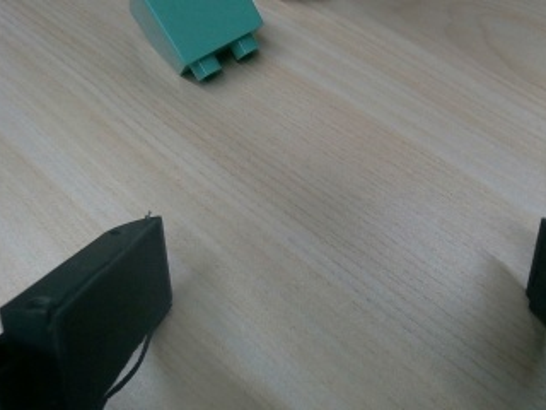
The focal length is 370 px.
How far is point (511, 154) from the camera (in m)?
0.117
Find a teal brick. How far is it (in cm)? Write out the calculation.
Pixel: (197, 29)
Edge pixels: (151, 41), (256, 41)
Span in the image = 256 - 151 = 105 px
Actual span ~ 3.7 cm
Depth = focal length * actual span / span in the image = 370 * 3.7 / 105 = 13.0 cm
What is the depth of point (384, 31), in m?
0.143
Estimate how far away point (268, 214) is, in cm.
10.8
